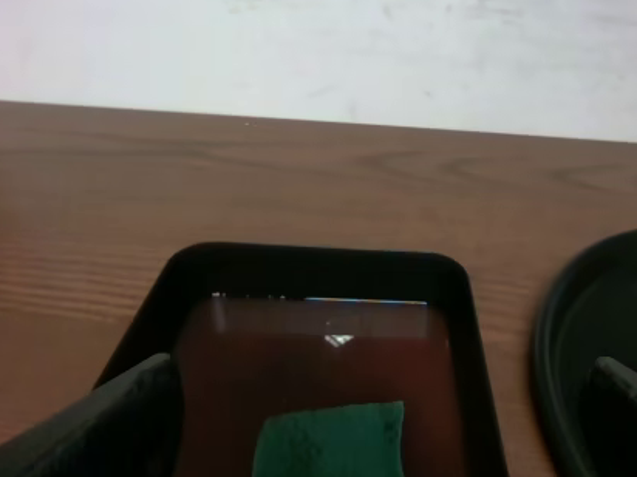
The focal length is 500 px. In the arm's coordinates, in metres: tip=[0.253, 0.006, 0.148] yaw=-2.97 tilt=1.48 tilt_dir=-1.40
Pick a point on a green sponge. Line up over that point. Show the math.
Green sponge: at (331, 445)
Going straight down, the gripper lands: below the picture
Offset right in the picture ≈ -0.015 m
Offset up in the picture ≈ 0.070 m
Picture right, in the arm's axes = (cos(yaw), sin(yaw)) = (cos(-2.97), sin(-2.97)) = (-0.985, -0.171)
Picture up, in the arm's axes = (-sin(yaw), cos(yaw)) = (0.171, -0.985)
Move = offset right * picture right + offset up * picture up = -0.015 * (-0.985, -0.171) + 0.070 * (0.171, -0.985) = (0.027, -0.066) m
New position = tip + move = (0.253, 0.006) + (0.027, -0.066) = (0.280, -0.060) m
Distance to move = sqrt(0.027^2 + (-0.066)^2) = 0.071 m
Lined up already (within 0.02 m)? 0.071 >= 0.02, so no
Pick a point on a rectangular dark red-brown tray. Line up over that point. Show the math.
Rectangular dark red-brown tray: at (320, 275)
Going straight down, the gripper lands: below the picture
Offset right in the picture ≈ -0.033 m
Offset up in the picture ≈ 0.194 m
Picture right, in the arm's axes = (cos(yaw), sin(yaw)) = (cos(-2.97), sin(-2.97)) = (-0.985, -0.171)
Picture up, in the arm's axes = (-sin(yaw), cos(yaw)) = (0.171, -0.985)
Move = offset right * picture right + offset up * picture up = -0.033 * (-0.985, -0.171) + 0.194 * (0.171, -0.985) = (0.066, -0.185) m
New position = tip + move = (0.253, 0.006) + (0.066, -0.185) = (0.319, -0.179) m
Distance to move = sqrt(0.066^2 + (-0.185)^2) = 0.196 m
Lined up already (within 0.02 m)? 0.196 >= 0.02, so no
